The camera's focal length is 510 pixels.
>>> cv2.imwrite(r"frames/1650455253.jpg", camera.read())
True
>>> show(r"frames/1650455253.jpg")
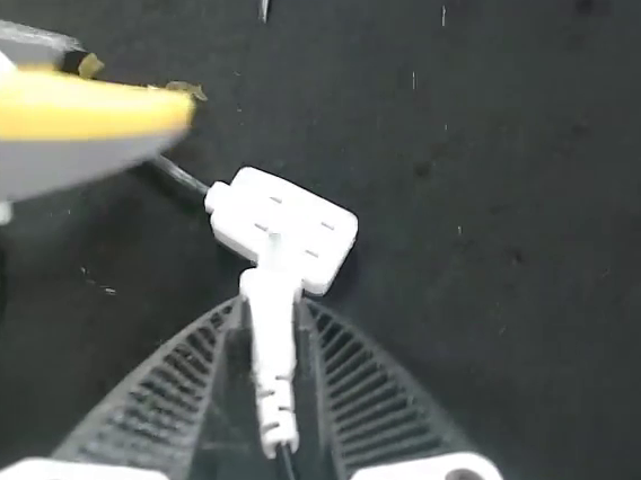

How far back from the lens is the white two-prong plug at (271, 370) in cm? Approximately 12 centimetres.
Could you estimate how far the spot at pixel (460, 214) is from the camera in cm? That's 20 centimetres.
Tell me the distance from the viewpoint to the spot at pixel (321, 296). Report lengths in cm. 19 centimetres from the camera.
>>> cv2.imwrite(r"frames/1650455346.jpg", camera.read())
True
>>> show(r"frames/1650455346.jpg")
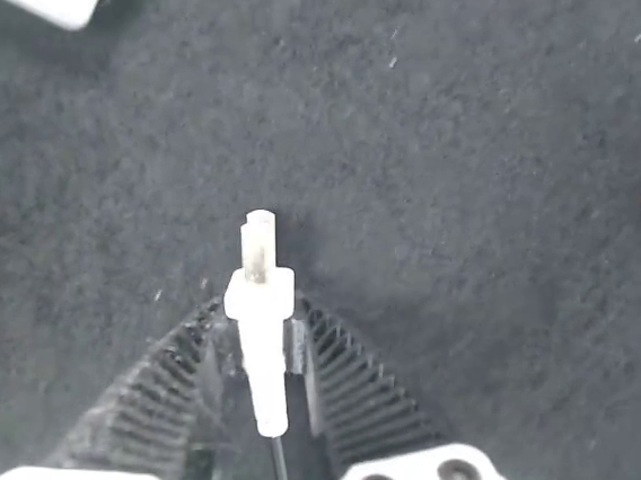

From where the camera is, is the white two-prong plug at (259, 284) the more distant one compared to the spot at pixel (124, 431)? Yes
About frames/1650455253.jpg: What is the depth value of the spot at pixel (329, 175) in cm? Its depth is about 20 centimetres.
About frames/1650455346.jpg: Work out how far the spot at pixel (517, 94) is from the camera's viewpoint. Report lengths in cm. Approximately 12 centimetres.
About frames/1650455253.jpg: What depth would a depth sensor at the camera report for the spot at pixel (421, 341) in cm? The depth is 19 centimetres.
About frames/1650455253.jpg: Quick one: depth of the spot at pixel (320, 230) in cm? The camera is 18 centimetres from the spot at pixel (320, 230).
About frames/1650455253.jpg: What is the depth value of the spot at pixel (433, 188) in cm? I'd estimate 20 centimetres.
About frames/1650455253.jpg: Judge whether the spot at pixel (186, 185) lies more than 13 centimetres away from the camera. Yes
